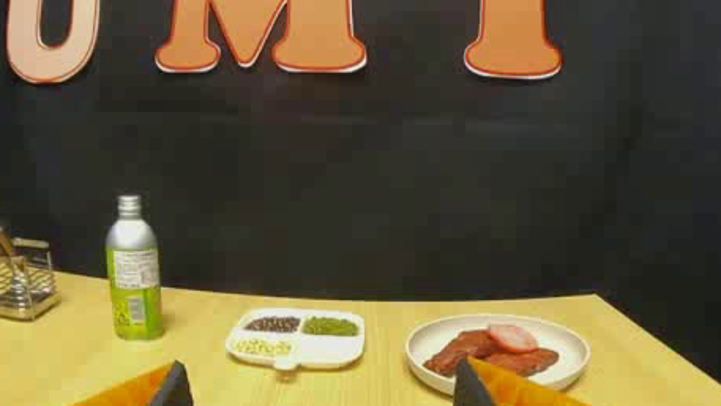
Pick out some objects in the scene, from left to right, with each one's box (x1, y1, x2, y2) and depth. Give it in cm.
- green bottle: [106, 194, 164, 340]; 57.4 cm
- white divided dish: [226, 308, 366, 371]; 54.9 cm
- white divided dish: [405, 313, 592, 395]; 57.5 cm
- red meat slice: [423, 329, 499, 378]; 52.6 cm

